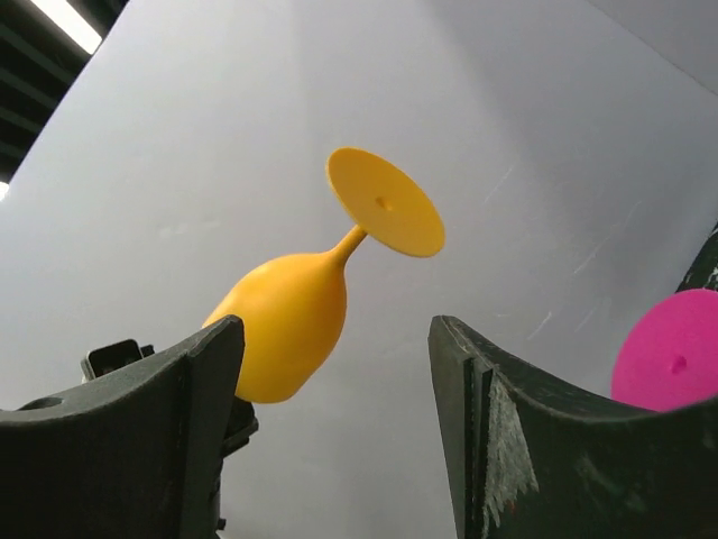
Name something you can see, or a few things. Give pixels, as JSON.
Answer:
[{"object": "glass", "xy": [290, 326]}]

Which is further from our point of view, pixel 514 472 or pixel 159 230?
pixel 159 230

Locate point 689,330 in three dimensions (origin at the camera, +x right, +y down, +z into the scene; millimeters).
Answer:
(154, 27, 204)

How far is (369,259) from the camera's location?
0.683 meters

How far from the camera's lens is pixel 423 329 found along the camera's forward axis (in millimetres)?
694

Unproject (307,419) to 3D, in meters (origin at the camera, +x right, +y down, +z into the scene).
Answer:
(-0.081, 0.227, 0.687)

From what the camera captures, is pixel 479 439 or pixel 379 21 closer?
pixel 479 439

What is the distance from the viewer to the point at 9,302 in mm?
649

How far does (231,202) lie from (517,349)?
0.500 meters

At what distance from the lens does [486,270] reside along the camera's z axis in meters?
0.696

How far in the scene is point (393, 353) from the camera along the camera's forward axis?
2.271 feet

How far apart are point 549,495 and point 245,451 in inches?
27.43

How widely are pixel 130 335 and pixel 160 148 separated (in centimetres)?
28.3

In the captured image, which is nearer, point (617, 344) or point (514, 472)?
point (514, 472)

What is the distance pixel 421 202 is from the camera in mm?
248

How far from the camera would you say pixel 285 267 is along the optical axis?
0.269 meters

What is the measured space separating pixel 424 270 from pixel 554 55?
39.5cm

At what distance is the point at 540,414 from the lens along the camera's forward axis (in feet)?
0.217
